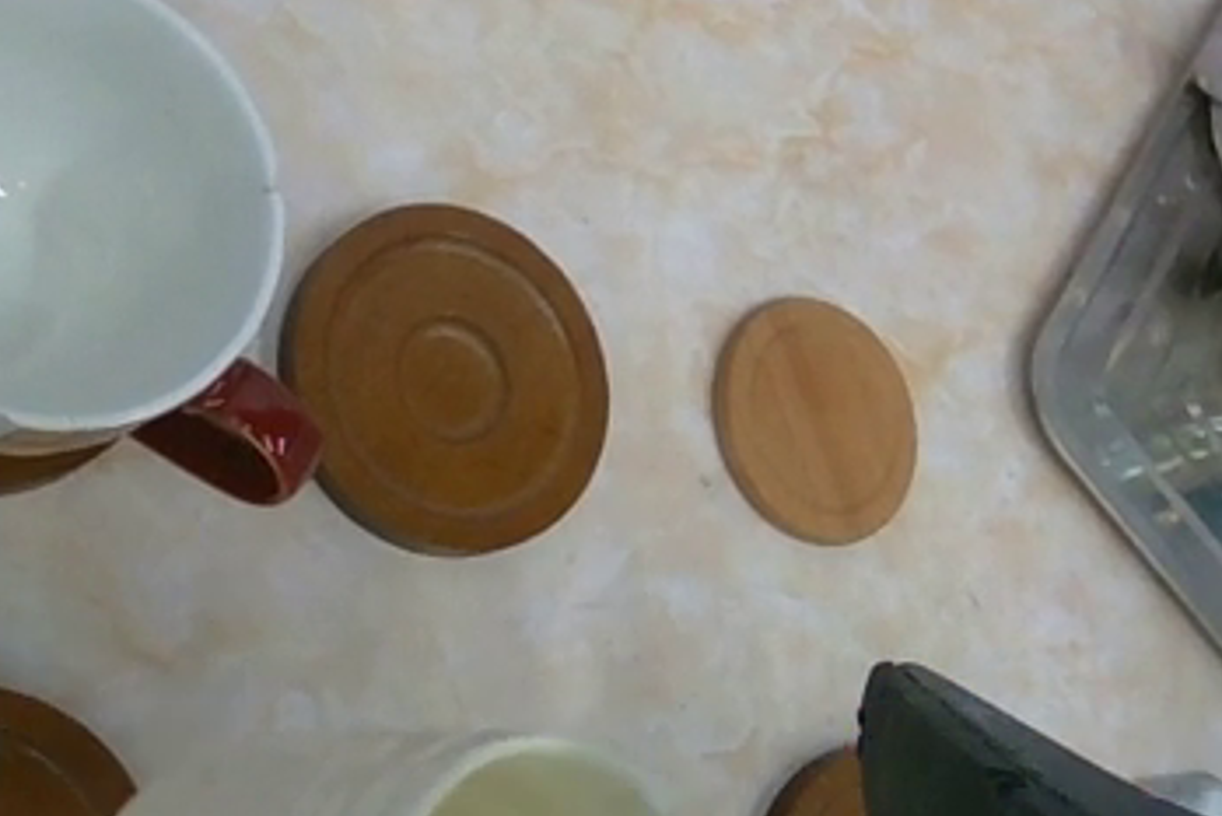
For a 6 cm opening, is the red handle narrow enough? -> yes
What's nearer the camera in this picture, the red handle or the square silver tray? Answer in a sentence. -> Between the red handle and the square silver tray, the one that comes first in depth is the red handle.
